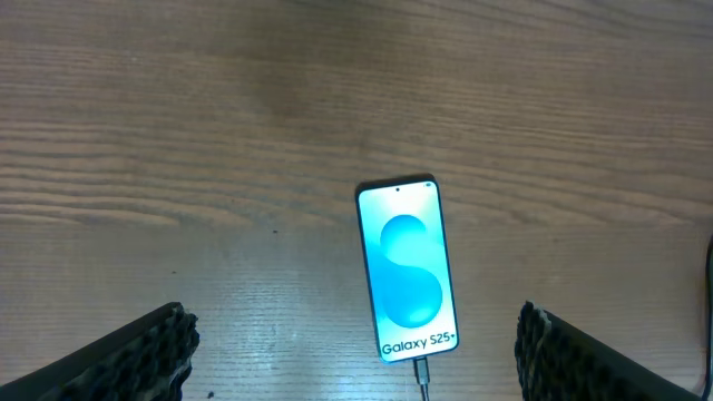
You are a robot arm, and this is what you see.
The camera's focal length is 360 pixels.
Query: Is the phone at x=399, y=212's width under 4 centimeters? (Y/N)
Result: N.
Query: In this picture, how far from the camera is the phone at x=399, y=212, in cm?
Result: 31.9 centimeters.
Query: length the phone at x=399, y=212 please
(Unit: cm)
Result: 15.9 centimeters.
